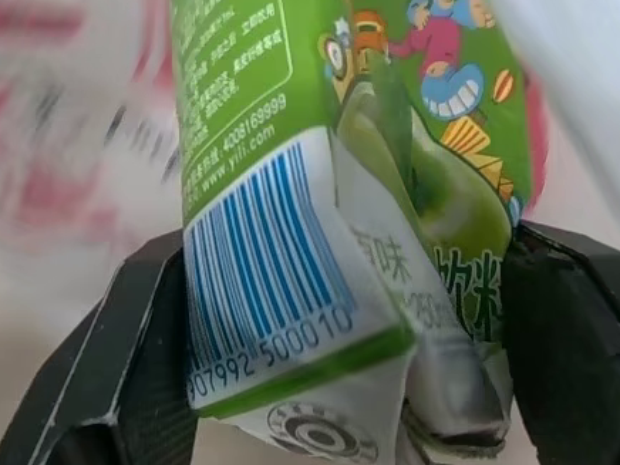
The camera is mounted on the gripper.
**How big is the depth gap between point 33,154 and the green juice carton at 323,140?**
Roughly 0.099 meters

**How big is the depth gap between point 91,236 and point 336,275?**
Roughly 0.092 meters

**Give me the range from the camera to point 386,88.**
Roughly 0.082 meters

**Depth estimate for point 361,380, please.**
Roughly 0.066 meters

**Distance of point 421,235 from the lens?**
Roughly 0.078 meters

